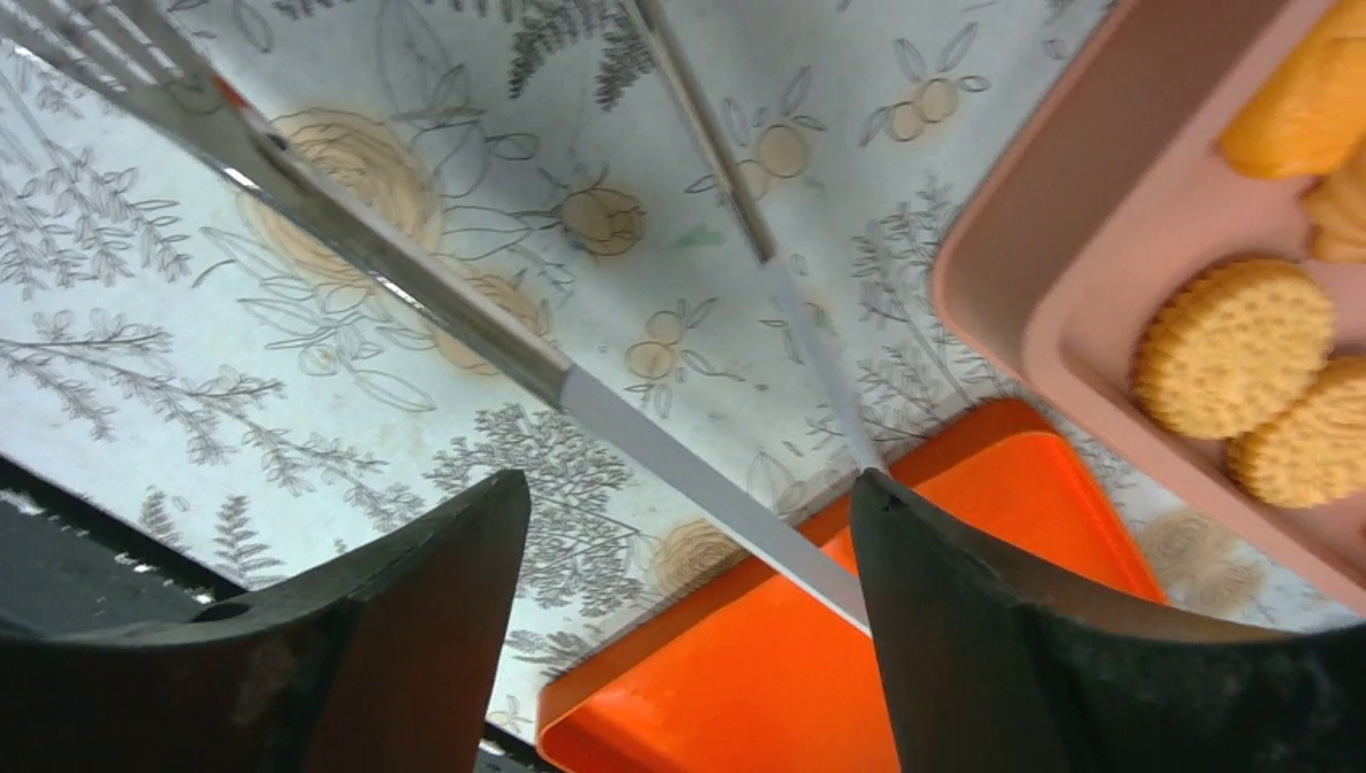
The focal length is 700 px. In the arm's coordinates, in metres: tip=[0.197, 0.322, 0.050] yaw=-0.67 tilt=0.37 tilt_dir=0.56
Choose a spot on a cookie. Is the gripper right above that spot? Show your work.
Cookie: pixel (1236, 345)
Where the gripper would land: (665, 380)
Error right in the image ~ 0.138 m
Error up in the image ~ 0.015 m
Image right, in the arm's axes = (cos(yaw), sin(yaw)) = (cos(-0.67), sin(-0.67)) = (0.784, -0.621)
Image up, in the arm's axes = (-sin(yaw), cos(yaw)) = (0.621, 0.784)
Move = error right * image right + error up * image up = 0.138 * (0.784, -0.621) + 0.015 * (0.621, 0.784) = (0.118, -0.074) m
Goal = tip + move = (0.197, 0.322) + (0.118, -0.074) = (0.315, 0.248) m
Distance to move = sqrt(0.118**2 + (-0.074)**2) = 0.139 m
Lined up (within 0.02 m)? 0.139 >= 0.02, so no
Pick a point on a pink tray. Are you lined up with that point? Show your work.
Pink tray: pixel (1112, 205)
Where the gripper would land: (665, 380)
Error right in the image ~ 0.087 m
Error up in the image ~ 0.054 m
Image right, in the arm's axes = (cos(yaw), sin(yaw)) = (cos(-0.67), sin(-0.67)) = (0.784, -0.621)
Image up, in the arm's axes = (-sin(yaw), cos(yaw)) = (0.621, 0.784)
Move = error right * image right + error up * image up = 0.087 * (0.784, -0.621) + 0.054 * (0.621, 0.784) = (0.102, -0.012) m
Goal = tip + move = (0.197, 0.322) + (0.102, -0.012) = (0.299, 0.310) m
Distance to move = sqrt(0.102**2 + (-0.012)**2) = 0.103 m
Lined up (within 0.02 m)? 0.103 >= 0.02, so no
